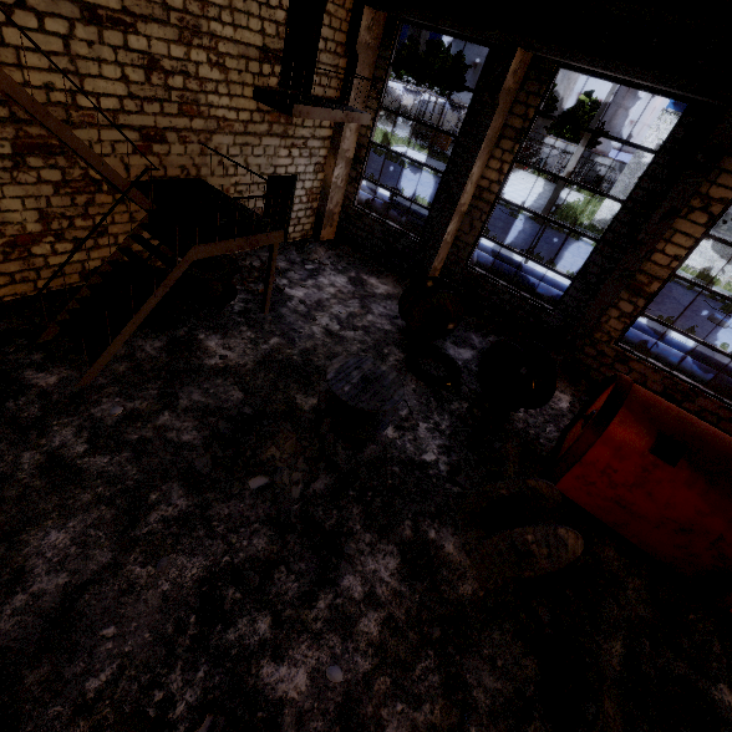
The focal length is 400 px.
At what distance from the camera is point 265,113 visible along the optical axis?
32.3ft

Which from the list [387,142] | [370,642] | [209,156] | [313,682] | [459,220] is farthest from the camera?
[387,142]

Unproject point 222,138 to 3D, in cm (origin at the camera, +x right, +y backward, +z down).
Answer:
(-348, -931, -550)

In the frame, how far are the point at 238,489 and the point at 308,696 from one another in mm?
2675

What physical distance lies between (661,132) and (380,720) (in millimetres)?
34098

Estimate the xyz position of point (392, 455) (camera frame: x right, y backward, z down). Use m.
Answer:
(0.48, -7.49, 1.63)

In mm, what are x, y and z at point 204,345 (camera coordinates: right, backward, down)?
(-3418, -8286, -457)

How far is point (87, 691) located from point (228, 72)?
425 inches

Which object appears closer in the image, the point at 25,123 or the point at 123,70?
the point at 25,123

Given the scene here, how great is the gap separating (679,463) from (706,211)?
560 centimetres

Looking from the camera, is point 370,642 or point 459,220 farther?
point 459,220

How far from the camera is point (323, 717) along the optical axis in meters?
4.41

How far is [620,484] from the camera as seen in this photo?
707 cm

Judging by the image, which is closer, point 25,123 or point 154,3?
point 25,123

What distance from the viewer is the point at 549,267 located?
421 inches

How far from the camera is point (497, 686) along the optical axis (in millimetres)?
5125

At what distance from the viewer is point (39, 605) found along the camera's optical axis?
14.4 ft

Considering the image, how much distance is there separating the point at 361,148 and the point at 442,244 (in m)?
4.31

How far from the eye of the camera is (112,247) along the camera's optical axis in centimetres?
873

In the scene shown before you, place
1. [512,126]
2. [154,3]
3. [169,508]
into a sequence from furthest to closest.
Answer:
[512,126]
[154,3]
[169,508]

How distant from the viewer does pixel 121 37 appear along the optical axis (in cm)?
674

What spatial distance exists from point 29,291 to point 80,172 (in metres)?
2.67

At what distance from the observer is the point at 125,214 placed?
8536 mm
